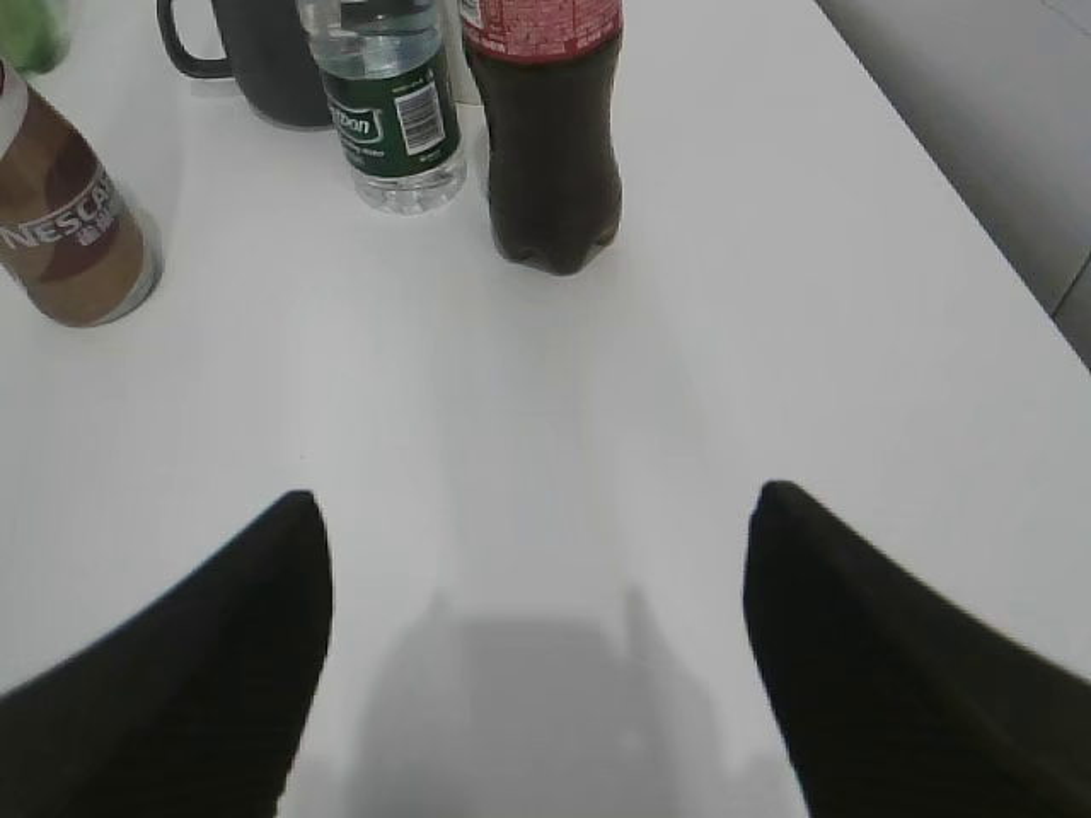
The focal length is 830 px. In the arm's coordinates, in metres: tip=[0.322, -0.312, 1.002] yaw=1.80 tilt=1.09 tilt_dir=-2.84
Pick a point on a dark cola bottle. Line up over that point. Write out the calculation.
Dark cola bottle: pixel (542, 128)
Spot straight below the gripper: (604, 788)
Gap right in the picture ≈ -0.005 m
Gap up in the picture ≈ 0.202 m
Picture right, in the arm's axes = (cos(yaw), sin(yaw)) = (cos(1.80), sin(1.80)) = (-0.227, 0.974)
Picture up, in the arm's axes = (-sin(yaw), cos(yaw)) = (-0.974, -0.227)
Move = gap right * picture right + gap up * picture up = -0.005 * (-0.227, 0.974) + 0.202 * (-0.974, -0.227) = (-0.196, -0.051) m
Target = tip + move = (0.322, -0.312) + (-0.196, -0.051) = (0.126, -0.363) m
Length of the move = sqrt((-0.196)^2 + (-0.051)^2) = 0.203 m
Lined up before the move (within 0.02 m)? 0.203 >= 0.02, so no
